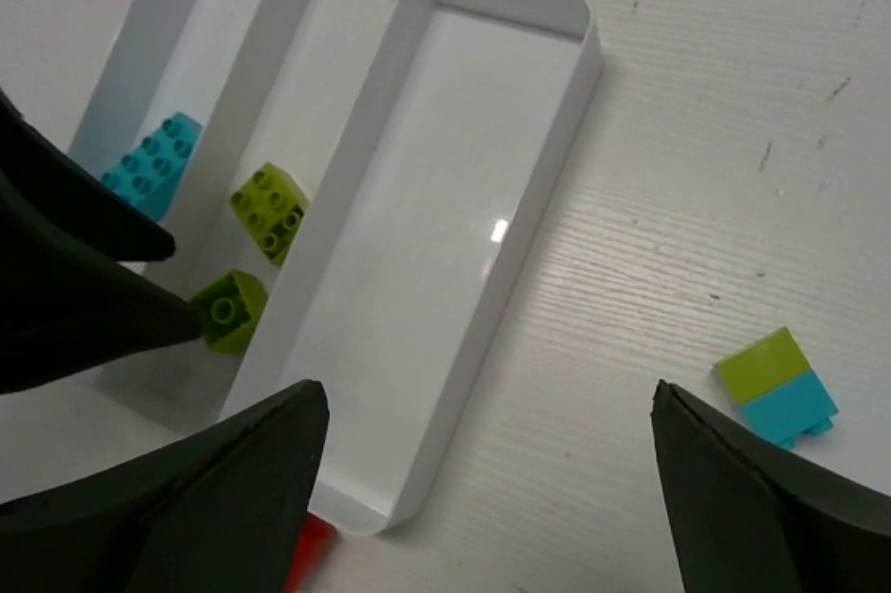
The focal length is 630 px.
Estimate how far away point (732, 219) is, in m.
0.287
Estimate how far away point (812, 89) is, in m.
0.286
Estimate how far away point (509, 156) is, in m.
0.317
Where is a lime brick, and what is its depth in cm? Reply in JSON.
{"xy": [769, 362], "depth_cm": 24.6}
